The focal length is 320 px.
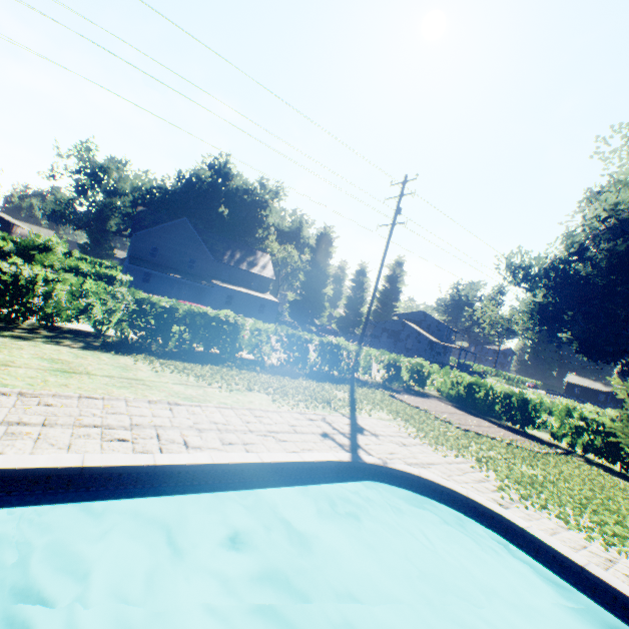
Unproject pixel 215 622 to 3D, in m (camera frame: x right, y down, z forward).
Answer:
(-1.64, 5.12, 5.35)

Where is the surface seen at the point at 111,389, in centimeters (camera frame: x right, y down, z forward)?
(-426, 156, 673)

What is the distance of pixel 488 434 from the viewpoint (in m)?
12.3

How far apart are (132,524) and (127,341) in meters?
7.60

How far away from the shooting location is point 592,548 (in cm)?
562

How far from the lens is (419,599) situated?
646 cm

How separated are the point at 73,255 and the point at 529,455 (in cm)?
6736

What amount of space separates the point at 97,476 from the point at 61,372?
3.93 meters

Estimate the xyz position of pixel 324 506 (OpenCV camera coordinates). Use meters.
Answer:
(0.18, 3.75, 6.28)

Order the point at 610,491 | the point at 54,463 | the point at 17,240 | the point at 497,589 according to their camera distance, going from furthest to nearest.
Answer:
1. the point at 17,240
2. the point at 610,491
3. the point at 497,589
4. the point at 54,463

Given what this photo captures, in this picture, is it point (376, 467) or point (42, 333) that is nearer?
point (376, 467)

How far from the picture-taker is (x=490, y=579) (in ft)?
19.2

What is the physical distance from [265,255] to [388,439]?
5082 centimetres

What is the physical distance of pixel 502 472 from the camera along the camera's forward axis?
8187 mm

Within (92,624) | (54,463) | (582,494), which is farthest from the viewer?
(582,494)

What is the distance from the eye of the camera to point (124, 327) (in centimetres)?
1159

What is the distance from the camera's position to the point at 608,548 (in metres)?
5.79

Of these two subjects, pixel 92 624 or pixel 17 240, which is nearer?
pixel 92 624

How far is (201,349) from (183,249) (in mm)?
36164

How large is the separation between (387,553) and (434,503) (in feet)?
4.79

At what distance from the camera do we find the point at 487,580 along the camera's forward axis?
5.87 m

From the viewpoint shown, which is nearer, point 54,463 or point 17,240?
point 54,463

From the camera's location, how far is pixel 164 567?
4.75 m
